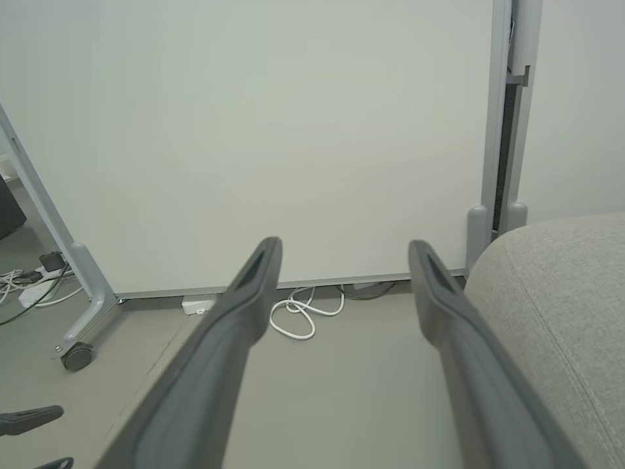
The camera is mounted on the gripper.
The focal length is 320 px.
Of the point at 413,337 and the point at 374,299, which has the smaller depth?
The point at 413,337.
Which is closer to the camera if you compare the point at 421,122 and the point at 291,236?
The point at 421,122.
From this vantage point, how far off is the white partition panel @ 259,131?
24.8 inches.
